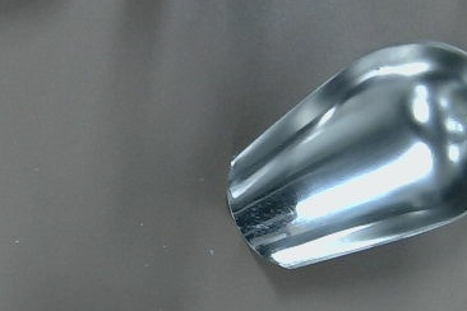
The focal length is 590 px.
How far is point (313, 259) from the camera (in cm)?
33.3
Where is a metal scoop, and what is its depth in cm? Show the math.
Pixel: (398, 145)
Opposite edges: (385, 48), (436, 226)
Apparent span = √((436 − 385)² + (226 − 48)²) = 185 px
True span ≈ 10.0 cm
Depth = focal length × true span / apparent span = 590 × 10.0 / 185 = 31.9 cm
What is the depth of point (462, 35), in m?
0.35
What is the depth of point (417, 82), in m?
0.32
